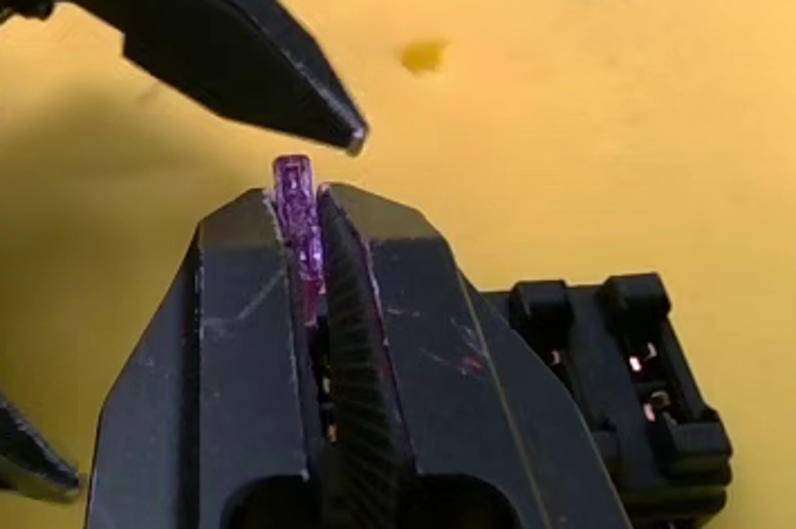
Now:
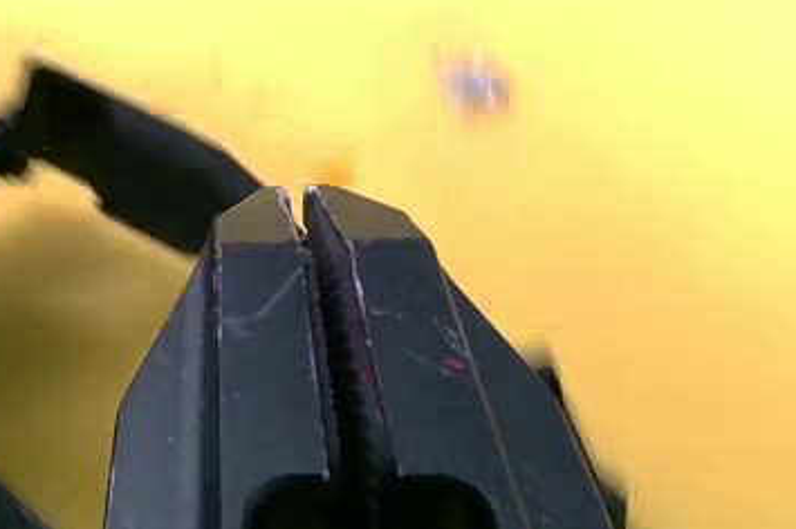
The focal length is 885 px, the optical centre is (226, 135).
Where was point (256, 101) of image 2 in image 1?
out of view
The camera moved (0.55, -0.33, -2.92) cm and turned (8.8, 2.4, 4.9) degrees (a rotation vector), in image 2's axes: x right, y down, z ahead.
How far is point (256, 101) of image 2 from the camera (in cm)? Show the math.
Match in image 1: out of view, so can't triangulate
Estimated depth ~ 27.6 cm
